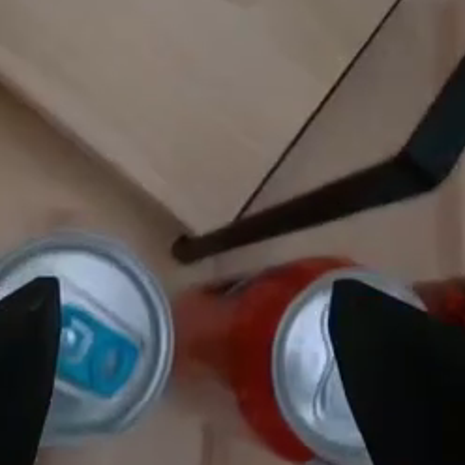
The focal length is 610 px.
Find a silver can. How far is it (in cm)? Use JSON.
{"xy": [115, 336], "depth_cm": 14.6}
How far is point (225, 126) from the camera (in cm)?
26.5
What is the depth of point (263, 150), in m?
0.266
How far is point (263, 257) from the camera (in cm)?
29.6
